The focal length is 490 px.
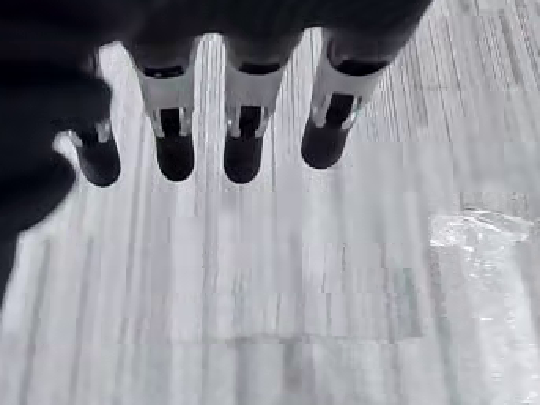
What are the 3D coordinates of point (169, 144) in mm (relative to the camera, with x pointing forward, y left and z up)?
(174, 35, 21)

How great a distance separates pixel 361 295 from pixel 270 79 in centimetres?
54.6

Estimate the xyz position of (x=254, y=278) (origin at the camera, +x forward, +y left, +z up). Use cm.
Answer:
(67.5, 2.2, -10.2)

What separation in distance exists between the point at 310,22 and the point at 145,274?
2.062 feet

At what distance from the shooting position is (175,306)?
66.5 centimetres

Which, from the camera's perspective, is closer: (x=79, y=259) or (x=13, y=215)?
(x=13, y=215)

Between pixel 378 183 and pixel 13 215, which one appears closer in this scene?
pixel 13 215

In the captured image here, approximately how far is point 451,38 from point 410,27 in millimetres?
734

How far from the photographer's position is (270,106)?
166 mm

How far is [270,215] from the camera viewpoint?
0.709m

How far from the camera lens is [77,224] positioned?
0.721 metres

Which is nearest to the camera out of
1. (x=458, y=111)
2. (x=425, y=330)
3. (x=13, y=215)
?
(x=13, y=215)

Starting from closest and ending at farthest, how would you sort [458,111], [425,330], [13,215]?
[13,215] → [425,330] → [458,111]

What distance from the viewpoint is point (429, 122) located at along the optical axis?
74.3cm

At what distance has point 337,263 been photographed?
673 millimetres

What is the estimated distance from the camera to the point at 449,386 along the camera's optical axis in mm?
612

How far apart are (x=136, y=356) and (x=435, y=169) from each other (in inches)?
18.37

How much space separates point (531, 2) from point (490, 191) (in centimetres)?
29.9

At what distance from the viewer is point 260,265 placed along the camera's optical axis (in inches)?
26.80

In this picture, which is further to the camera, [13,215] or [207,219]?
[207,219]

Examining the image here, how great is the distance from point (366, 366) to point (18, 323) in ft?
1.567

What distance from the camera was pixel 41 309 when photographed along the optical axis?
0.670 m

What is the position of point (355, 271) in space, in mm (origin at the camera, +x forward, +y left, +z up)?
(668, -106, -90)
